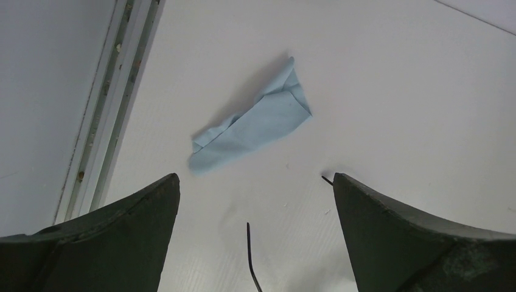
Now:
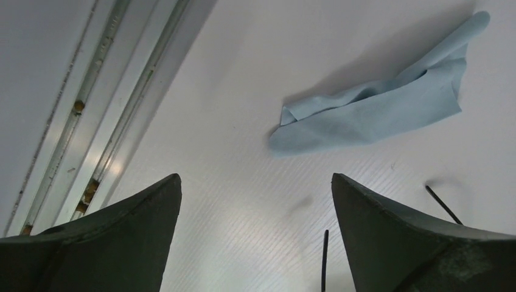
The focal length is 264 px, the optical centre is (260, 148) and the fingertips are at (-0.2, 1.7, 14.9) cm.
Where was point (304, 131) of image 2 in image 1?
[208, 153]
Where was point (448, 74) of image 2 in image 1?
[286, 95]
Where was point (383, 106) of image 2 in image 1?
[247, 123]
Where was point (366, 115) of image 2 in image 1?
[240, 132]
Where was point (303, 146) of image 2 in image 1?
[211, 163]
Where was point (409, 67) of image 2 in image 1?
[255, 97]
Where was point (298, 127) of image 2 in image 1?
[204, 151]
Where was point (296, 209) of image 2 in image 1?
[228, 214]
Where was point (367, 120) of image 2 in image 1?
[242, 135]
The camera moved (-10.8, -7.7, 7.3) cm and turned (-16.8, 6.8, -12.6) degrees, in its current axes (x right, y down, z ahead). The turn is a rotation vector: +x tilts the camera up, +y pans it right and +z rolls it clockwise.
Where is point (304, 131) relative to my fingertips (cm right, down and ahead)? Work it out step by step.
In image 1: (208, 153)
Lens distortion: small
With the camera's turn undone = (208, 153) rotated by (16.8, -6.8, 12.6) degrees = (180, 57)
Shift in x = 180 - 304 = -124 px
Pixels from centre = 180 - 260 = -80 px
Depth = (focal length * move right - pixels from centre * move ahead) / shift = (264 * (-10.8) - (-80) * 7.3) / (-124) = (-2851.2 - (-584)) / (-124) = -2267.2 / (-124) = 18.3 cm
Right of the camera = (x - centre x) * depth / focal length = (304 - 260) * 18.3 / 264 = 3.1 cm
Down from the camera = (y - centre y) * depth / focal length = (131 - 148) * 18.3 / 264 = -1.2 cm
From the fingertips = (right, down, depth) - fingertips = (3.1, -1.2, 18.3) - (-0.2, 1.7, 14.9) = (3.3, -2.9, 3.4) cm
Between the fingers? no
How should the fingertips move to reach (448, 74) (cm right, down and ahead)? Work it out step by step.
In image 1: (286, 95)
Lens distortion: small
With the camera's turn undone = (286, 95) rotated by (16.8, -6.8, 12.6) degrees = (277, 13)
Shift in x = 277 - 448 = -171 px
Pixels from centre = 277 - 260 = 17 px
Depth = (focal length * move right - pixels from centre * move ahead) / shift = (264 * (-10.8) - 17 * 7.3) / (-171) = (-2851.2 - 124.1) / (-171) = -2975.3 / (-171) = 17.4 cm
Right of the camera ~ 12.6 cm
Down from the camera ~ -4.9 cm
From the fingertips = (right, down, depth) - fingertips = (12.6, -4.9, 17.4) - (-0.2, 1.7, 14.9) = (12.8, -6.6, 2.5) cm
Between the fingers? no
